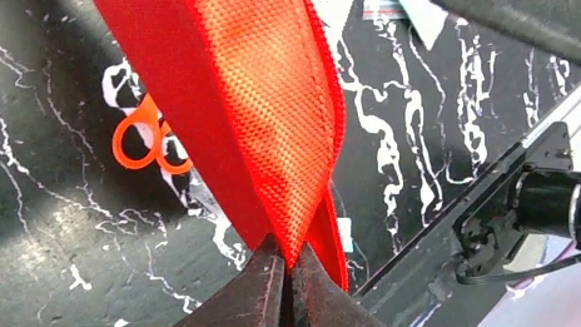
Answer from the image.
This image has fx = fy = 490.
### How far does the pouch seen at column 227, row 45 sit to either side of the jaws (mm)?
I'd say 12 mm to the left.

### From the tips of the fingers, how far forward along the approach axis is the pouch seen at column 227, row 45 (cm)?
0.6 cm along the approach axis.

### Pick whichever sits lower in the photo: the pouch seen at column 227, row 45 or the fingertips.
In the photo, the fingertips appear lower than the pouch seen at column 227, row 45.

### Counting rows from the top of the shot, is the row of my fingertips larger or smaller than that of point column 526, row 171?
The row number is larger for the fingertips.

